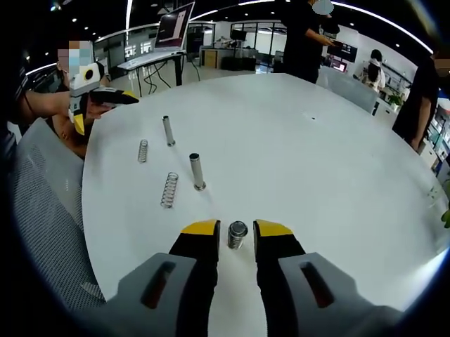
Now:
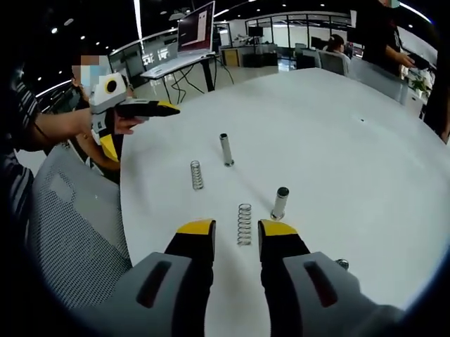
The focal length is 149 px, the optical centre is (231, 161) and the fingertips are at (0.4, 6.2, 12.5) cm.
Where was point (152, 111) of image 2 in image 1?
[117, 99]
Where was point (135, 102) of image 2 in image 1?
[105, 90]
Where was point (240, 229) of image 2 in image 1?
[166, 194]
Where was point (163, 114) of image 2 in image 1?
[125, 102]
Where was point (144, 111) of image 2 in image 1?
[111, 99]
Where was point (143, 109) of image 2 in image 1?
[111, 97]
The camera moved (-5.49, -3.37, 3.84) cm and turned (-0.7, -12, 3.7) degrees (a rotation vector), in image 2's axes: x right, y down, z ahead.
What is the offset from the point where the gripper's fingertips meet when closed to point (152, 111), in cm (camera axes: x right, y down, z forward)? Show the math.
Same point in image 1: (117, 99)
Lens distortion: too large to triangulate
Estimated depth ≈ 23.6 cm
Right of the camera ≈ -14.5 cm
Down from the camera ≈ -9.1 cm
Offset = (right, down, depth) - fingertips = (-14.5, -9.1, 23.6) - (0.4, 6.2, 12.5) = (-14.9, -15.3, 11.1) cm
Is that point where the fingertips would close? no
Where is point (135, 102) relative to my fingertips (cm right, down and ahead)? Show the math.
Same point in image 1: (105, 90)
Lens distortion: too large to triangulate
Estimated depth ≈ 22.1 cm
Right of the camera ≈ -18.0 cm
Down from the camera ≈ -11.0 cm
Offset = (right, down, depth) - fingertips = (-18.0, -11.0, 22.1) - (0.4, 6.2, 12.5) = (-18.4, -17.2, 9.6) cm
Is that point where the fingertips would close? no
